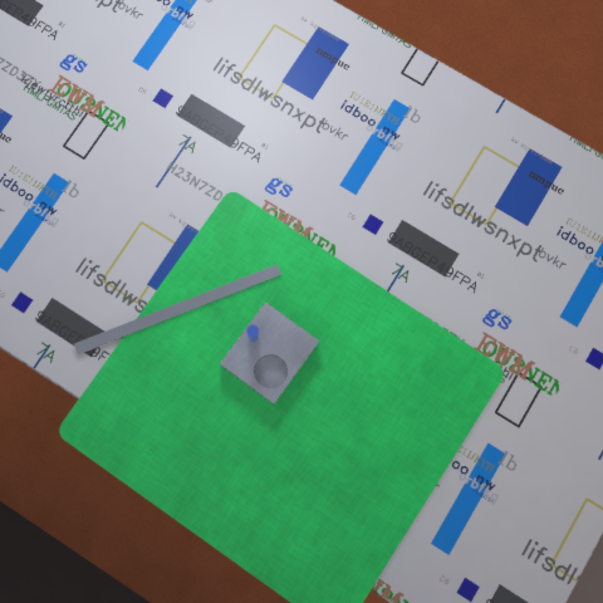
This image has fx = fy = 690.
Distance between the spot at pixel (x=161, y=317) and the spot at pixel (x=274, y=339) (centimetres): 13cm
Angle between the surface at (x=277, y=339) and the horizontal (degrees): 0°
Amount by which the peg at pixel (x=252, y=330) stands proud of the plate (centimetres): 5cm
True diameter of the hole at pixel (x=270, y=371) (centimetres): 4cm
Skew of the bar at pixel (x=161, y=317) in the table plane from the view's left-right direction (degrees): 22°
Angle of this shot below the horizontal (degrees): 81°
